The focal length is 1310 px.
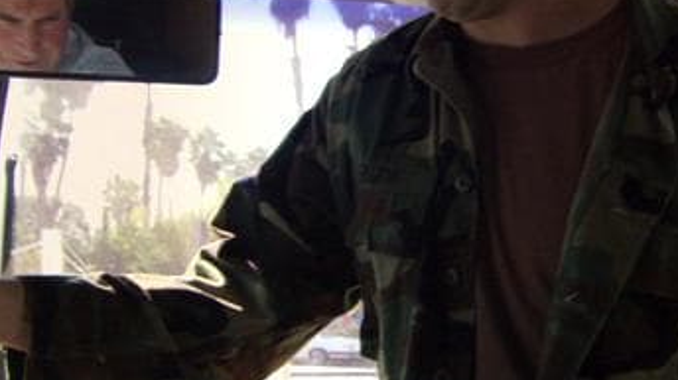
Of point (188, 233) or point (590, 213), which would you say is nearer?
point (590, 213)

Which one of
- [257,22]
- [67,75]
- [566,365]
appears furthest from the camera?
[257,22]

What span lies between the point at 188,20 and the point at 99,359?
682mm

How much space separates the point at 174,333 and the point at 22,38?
0.64 metres

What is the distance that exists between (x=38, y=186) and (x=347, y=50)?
0.77 m

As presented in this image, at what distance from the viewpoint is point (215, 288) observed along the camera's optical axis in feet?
6.90

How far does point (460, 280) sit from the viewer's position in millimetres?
1981

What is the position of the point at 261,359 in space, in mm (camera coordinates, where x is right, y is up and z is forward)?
(-130, -281, 2180)

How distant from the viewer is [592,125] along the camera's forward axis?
2012 mm

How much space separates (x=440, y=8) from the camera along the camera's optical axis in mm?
1991

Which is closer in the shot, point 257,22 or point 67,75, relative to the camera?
point 67,75

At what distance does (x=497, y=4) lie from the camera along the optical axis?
78.6 inches

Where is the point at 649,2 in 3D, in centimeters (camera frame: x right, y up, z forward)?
(47, 29, 202)

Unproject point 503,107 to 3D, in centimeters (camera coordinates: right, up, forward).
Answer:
(26, 13, 206)

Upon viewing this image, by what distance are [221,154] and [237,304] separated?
710 millimetres

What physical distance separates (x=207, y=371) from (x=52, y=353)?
0.27 m

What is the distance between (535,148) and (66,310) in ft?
2.49

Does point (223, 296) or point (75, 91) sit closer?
point (223, 296)

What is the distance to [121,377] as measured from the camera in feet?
6.70

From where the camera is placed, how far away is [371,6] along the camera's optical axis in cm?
300

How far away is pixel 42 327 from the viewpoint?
1.96m

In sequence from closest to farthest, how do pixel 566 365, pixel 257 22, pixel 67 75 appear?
1. pixel 566 365
2. pixel 67 75
3. pixel 257 22

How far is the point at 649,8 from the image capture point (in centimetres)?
200
